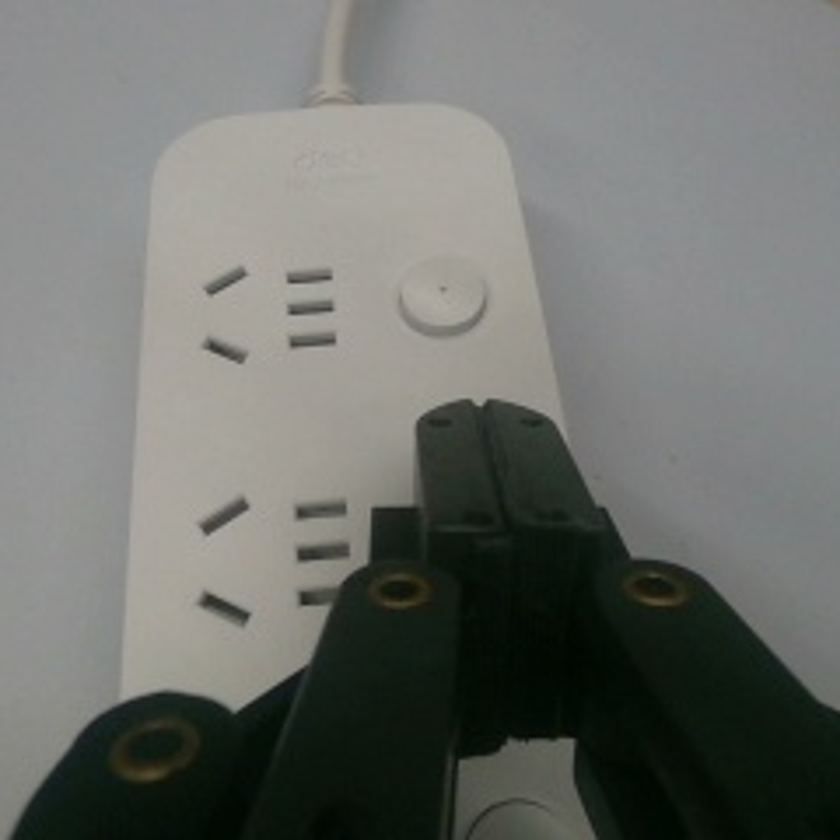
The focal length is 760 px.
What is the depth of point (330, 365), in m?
0.123
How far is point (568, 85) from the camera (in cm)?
19.3
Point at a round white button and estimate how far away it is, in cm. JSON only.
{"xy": [442, 295], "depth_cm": 12.7}
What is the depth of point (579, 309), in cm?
16.5
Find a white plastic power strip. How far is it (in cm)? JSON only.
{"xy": [330, 351], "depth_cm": 12.4}
